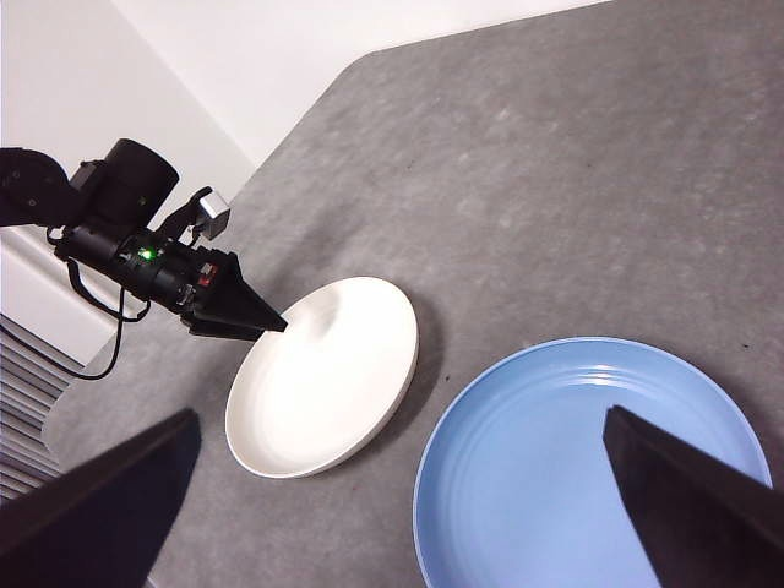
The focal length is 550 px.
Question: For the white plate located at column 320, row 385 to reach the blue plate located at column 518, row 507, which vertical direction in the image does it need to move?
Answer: down

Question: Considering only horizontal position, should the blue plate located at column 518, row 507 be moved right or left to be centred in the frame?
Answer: left

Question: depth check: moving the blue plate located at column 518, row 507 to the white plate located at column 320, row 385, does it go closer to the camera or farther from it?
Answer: farther

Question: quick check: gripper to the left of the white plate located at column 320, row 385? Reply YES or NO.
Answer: NO

